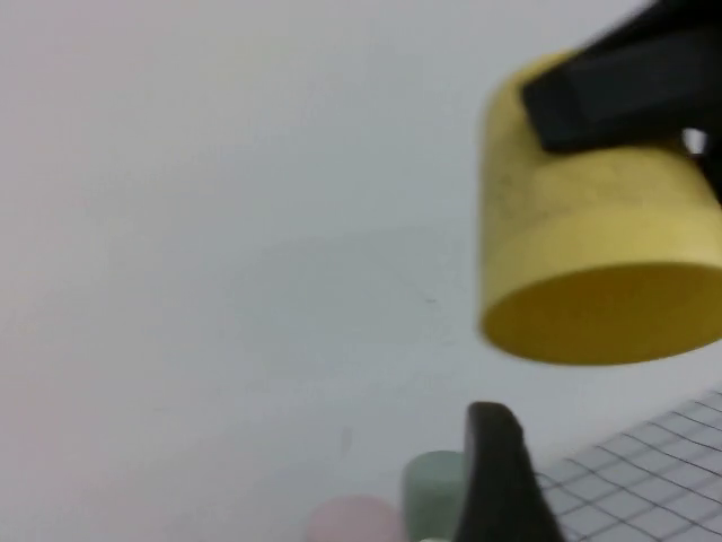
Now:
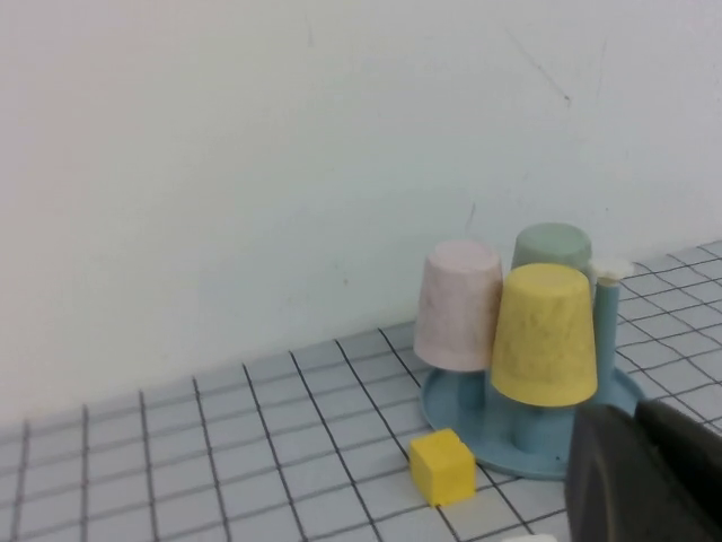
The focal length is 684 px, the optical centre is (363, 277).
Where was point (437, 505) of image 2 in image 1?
out of view
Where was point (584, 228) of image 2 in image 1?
hidden
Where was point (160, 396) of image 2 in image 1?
out of view
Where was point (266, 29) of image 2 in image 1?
[71, 247]
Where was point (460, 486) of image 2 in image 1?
out of view
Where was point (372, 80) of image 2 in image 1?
[213, 298]
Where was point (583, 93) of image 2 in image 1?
[455, 298]
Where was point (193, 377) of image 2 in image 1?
out of view
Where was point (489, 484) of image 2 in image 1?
out of view
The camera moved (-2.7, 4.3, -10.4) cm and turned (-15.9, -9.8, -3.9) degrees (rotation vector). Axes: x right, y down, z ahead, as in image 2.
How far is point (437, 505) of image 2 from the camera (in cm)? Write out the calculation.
Same point in image 1: out of view, so can't triangulate
Estimated depth ≈ 47.6 cm
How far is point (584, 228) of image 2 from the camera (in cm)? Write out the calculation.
Same point in image 1: hidden, so can't triangulate
Estimated depth ≈ 77.2 cm
